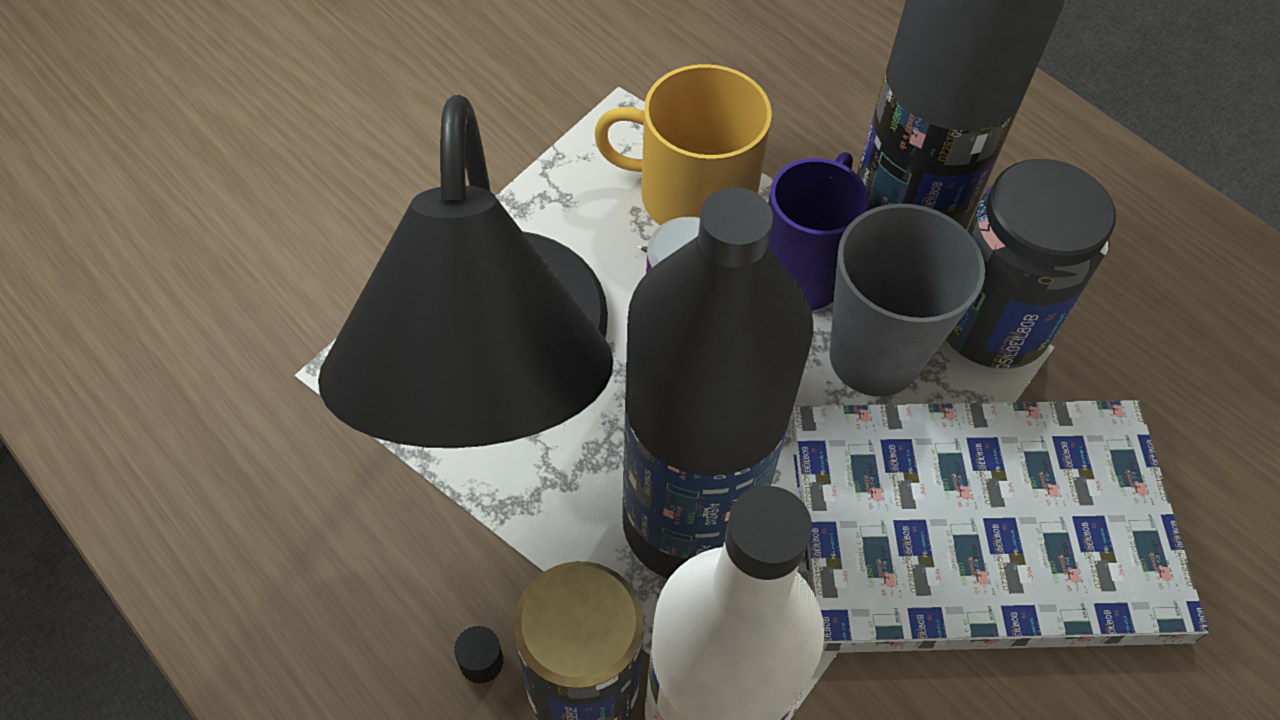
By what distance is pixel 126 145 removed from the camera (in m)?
0.889

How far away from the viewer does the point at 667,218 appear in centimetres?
84.5

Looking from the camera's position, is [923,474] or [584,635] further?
[923,474]

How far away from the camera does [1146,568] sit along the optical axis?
0.702 meters

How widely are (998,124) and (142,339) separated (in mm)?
595

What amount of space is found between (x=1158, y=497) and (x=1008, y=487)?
0.315 feet

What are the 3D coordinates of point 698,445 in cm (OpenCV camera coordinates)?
(2.8, 4.2, 55.2)

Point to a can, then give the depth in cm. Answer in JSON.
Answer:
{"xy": [580, 643], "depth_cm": 56.8}

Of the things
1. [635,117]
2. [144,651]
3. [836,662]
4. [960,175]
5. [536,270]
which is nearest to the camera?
[536,270]

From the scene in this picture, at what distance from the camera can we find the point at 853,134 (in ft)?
2.997

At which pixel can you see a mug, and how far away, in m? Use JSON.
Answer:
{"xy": [819, 208], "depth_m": 0.817}

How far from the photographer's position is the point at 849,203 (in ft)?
2.595

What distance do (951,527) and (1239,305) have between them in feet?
1.016

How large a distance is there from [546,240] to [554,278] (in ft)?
0.881

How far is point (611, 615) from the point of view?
0.575 metres

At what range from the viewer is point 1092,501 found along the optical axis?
0.725 m

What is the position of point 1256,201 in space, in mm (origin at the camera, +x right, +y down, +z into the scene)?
(1011, -260, 1861)

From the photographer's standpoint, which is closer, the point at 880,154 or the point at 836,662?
the point at 836,662

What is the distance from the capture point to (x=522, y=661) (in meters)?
0.578
